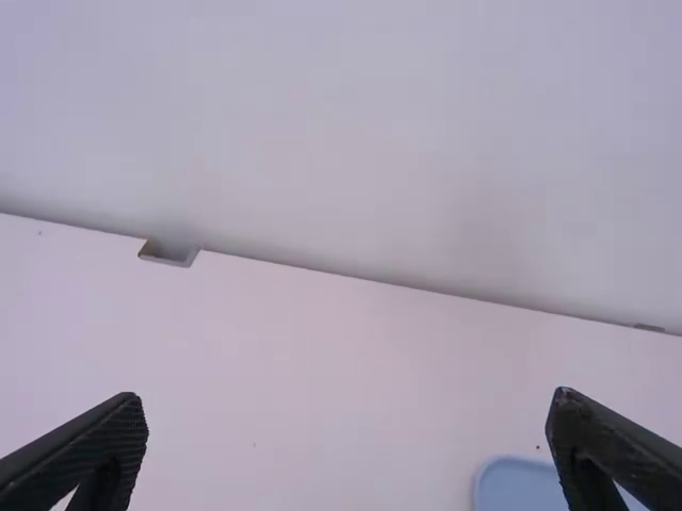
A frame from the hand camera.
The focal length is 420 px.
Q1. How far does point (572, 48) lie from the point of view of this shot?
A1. 30.8cm

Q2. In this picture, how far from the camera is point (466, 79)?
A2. 33.5cm

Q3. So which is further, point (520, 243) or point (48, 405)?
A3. Point (520, 243)

